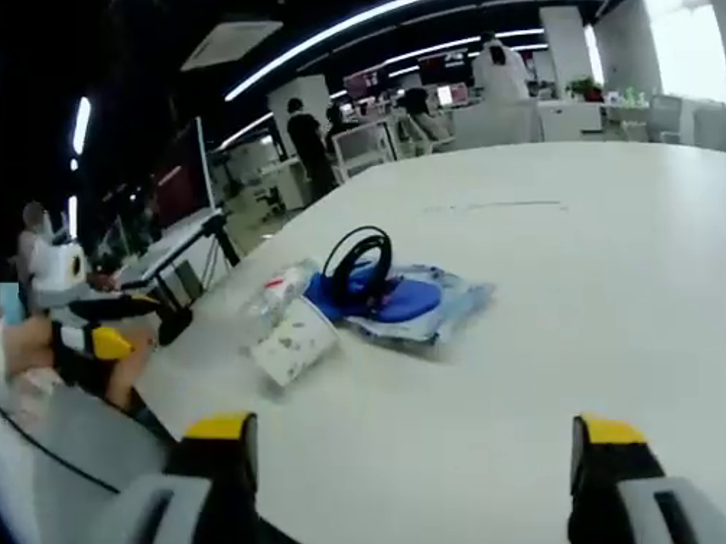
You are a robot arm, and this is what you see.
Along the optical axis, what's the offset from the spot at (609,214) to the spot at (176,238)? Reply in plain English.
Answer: 10.0 in farther.
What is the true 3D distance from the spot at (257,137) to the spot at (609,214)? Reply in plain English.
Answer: Roughly 251.8 in in a straight line.
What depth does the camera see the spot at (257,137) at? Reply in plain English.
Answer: It's roughly 218.6 in from the lens.
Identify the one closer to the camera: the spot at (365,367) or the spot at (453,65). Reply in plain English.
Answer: Pretty sure it's the spot at (365,367).
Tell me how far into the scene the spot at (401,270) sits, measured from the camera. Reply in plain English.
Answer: Looks like 16.1 in.
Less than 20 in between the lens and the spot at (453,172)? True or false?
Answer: false
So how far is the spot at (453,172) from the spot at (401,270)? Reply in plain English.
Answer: ~20.7 in
